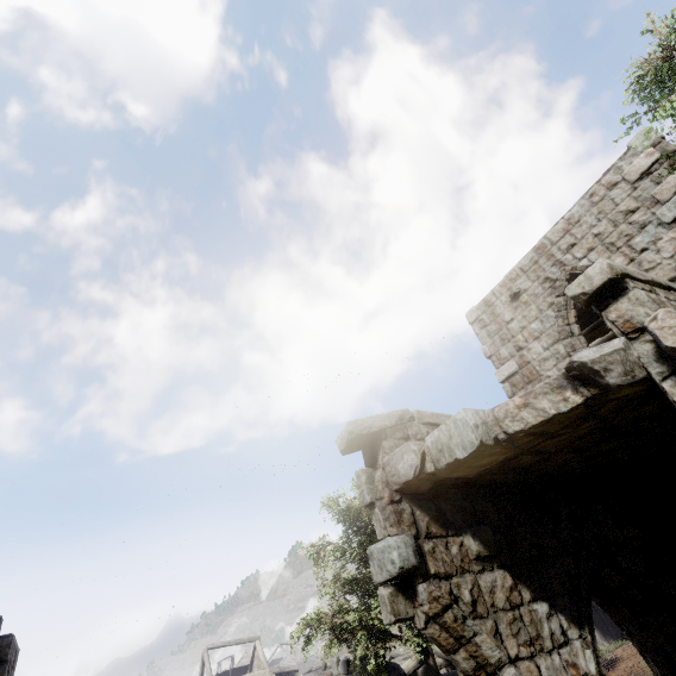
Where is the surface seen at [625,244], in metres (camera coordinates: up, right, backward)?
(1.99, 6.11, -8.01)

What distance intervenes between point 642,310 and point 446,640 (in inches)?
151

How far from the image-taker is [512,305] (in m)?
10.3

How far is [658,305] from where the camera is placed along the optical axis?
138 inches

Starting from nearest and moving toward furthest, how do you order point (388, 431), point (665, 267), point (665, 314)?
point (665, 314) → point (388, 431) → point (665, 267)

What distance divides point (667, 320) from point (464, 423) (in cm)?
200

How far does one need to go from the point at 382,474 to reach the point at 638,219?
768cm

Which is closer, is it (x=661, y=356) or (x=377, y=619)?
(x=661, y=356)

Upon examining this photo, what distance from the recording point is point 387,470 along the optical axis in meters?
4.88

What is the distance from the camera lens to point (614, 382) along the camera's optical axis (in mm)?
3513

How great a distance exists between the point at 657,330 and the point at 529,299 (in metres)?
7.24

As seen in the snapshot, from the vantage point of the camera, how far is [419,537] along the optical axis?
454 centimetres

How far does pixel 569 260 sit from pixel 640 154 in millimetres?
2485

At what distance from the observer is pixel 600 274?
367 cm

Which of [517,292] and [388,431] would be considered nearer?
[388,431]

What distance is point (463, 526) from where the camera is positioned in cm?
491

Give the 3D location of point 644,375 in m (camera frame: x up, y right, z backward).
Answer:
(-0.34, 2.75, -3.42)

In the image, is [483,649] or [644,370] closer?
[644,370]

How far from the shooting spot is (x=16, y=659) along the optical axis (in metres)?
7.44

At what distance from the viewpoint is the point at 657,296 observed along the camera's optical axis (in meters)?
3.71

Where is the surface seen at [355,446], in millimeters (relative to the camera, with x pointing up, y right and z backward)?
(-1479, 234, -5232)

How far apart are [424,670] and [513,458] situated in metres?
16.4

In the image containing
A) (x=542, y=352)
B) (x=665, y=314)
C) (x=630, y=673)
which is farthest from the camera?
(x=630, y=673)
